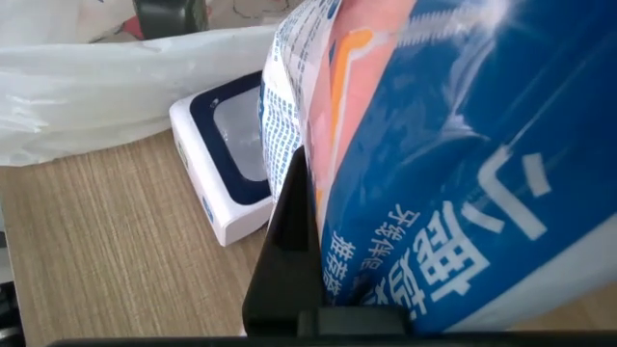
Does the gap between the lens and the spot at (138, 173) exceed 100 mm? yep
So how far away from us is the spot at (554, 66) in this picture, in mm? 38 mm
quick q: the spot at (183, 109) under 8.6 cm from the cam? nope
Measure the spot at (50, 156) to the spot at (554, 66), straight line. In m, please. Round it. 0.28 m
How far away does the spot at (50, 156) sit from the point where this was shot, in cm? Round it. 22 cm
